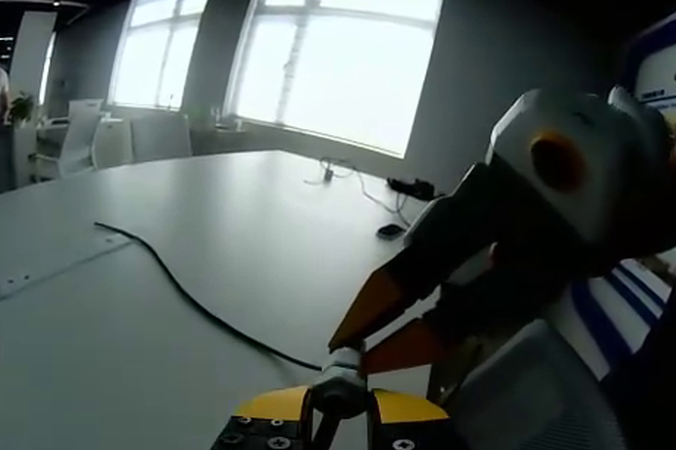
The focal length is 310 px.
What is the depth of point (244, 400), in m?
0.291
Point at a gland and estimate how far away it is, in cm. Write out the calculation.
Location: (338, 381)
Opposite edges: (313, 383), (365, 383)
Span in pixels = 365 - 313 = 52 px
Physical span ~ 1.9 cm
Distance from the camera = focal length * physical span / span in pixels = 310 * 1.9 / 52 = 11.3 cm
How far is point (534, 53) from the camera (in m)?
1.609
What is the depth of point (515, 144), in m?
0.126
